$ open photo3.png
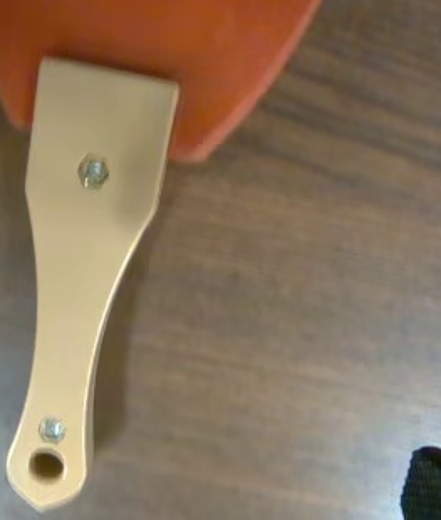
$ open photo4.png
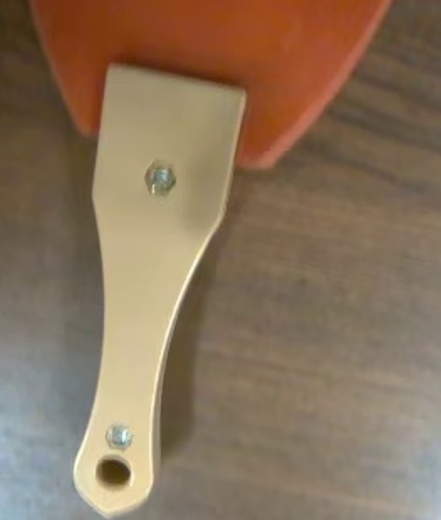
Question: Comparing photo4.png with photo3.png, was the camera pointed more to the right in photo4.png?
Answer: no

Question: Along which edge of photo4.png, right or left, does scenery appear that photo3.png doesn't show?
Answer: left

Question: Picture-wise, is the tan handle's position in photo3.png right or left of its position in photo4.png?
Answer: left

